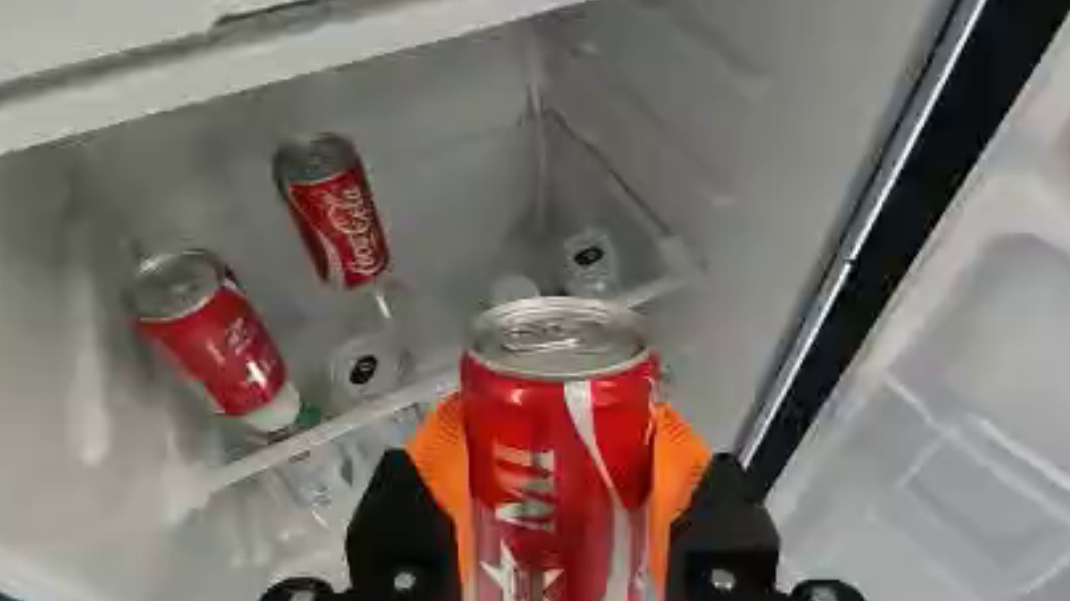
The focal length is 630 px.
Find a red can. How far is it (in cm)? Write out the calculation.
Position in the image: (316, 170)
Endpoints: (303, 141), (370, 282)
Span in pixels = sqrt((370 - 303)**2 + (282 - 141)**2) = 156 px
Real span ~ 11.0 cm
Distance = focal length * real span / span in pixels = 630 * 11.0 / 156 = 44.4 cm
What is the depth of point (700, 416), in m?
0.60
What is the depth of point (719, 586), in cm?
12.6
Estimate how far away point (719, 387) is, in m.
0.55
